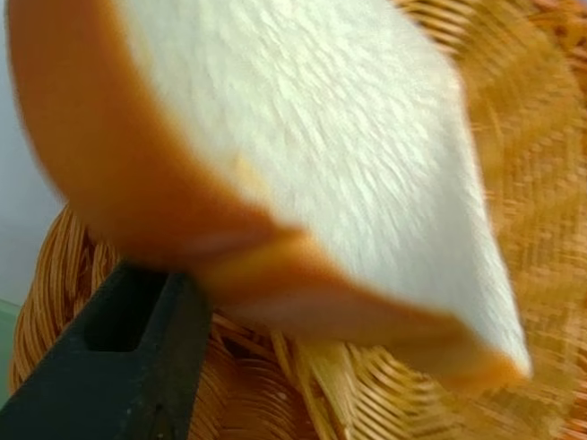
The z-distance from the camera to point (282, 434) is 6.5 in.
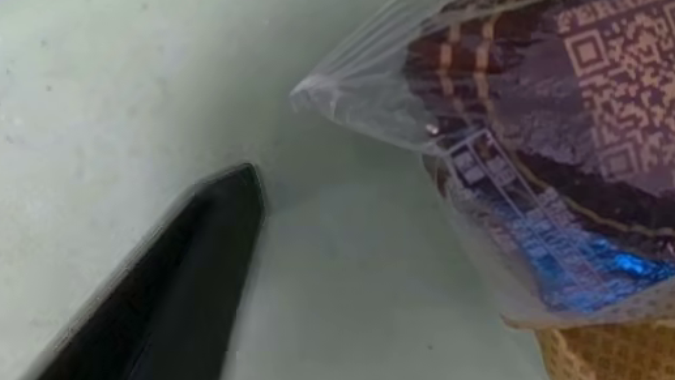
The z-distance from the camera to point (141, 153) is 5.1 in.
